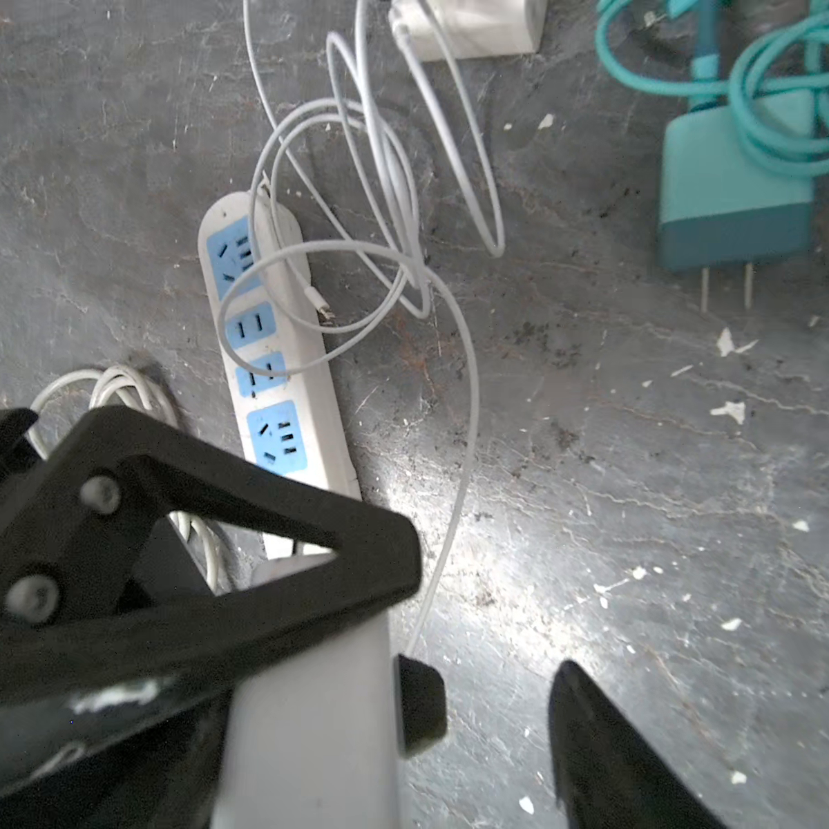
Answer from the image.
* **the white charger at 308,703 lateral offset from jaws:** 1.6 centimeters to the left
